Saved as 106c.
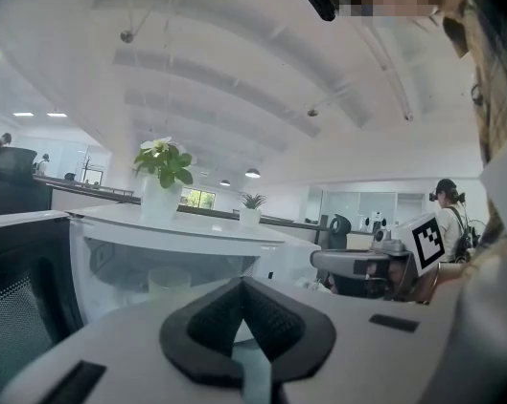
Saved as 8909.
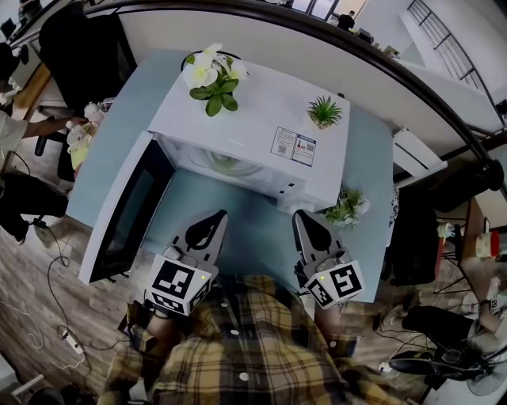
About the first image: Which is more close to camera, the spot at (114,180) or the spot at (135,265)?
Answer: the spot at (135,265)
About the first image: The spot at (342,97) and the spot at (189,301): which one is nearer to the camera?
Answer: the spot at (189,301)
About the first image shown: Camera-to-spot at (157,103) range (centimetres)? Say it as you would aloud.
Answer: two hundred eighty-four centimetres
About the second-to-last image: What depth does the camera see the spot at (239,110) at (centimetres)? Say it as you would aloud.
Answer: three hundred twenty-nine centimetres
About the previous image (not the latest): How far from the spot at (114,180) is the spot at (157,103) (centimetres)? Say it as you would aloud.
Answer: two hundred seventy-six centimetres
